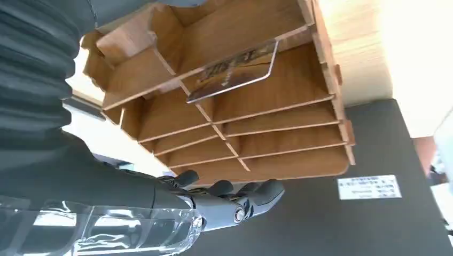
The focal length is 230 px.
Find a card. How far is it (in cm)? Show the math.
Pixel: (234, 70)
Endpoints: (191, 89), (275, 56)
Apparent size = sqrt((275 - 191)^2 + (89 - 56)^2) = 90 px
Real size: about 5.6 cm
Distance = focal length * real size / apparent size = 230 * 5.6 / 90 = 14.3 cm
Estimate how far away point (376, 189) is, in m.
0.285
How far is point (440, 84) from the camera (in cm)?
32.3
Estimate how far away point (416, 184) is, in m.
0.268
